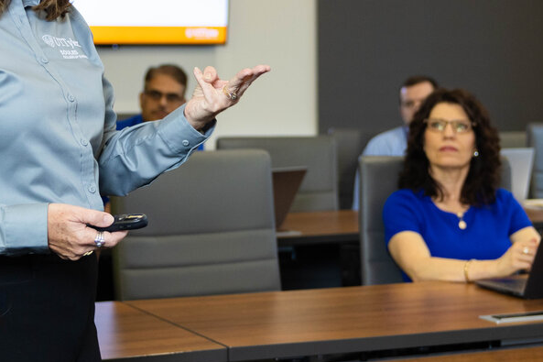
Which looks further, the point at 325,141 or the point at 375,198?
the point at 325,141

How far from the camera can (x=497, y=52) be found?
743 cm

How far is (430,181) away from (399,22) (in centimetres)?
397

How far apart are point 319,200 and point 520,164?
1023 millimetres

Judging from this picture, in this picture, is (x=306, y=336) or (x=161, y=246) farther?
(x=161, y=246)

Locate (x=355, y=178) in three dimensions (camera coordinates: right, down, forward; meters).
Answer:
(0.42, -0.02, 5.40)

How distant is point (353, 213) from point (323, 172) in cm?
43

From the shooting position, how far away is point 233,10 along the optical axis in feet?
21.7

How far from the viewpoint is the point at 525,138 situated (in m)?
5.54

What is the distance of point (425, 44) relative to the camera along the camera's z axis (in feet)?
23.6

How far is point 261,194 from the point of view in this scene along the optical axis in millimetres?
3181

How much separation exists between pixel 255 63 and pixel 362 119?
33.4 inches

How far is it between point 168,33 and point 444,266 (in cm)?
369

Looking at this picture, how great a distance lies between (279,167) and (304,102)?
2096mm

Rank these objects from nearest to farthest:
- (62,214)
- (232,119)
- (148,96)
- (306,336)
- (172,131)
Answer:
(62,214) → (172,131) → (306,336) → (148,96) → (232,119)

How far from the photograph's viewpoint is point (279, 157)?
483 cm

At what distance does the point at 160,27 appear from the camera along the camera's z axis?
636 cm

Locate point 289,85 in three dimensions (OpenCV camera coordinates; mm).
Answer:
(117, -612, 6800)

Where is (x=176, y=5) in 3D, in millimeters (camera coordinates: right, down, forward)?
(-579, -1066, 6375)

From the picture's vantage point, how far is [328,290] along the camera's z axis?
2.82 m

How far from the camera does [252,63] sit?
675cm

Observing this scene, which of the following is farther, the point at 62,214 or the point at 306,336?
the point at 306,336

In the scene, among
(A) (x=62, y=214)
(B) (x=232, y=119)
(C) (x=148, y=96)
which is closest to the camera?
(A) (x=62, y=214)
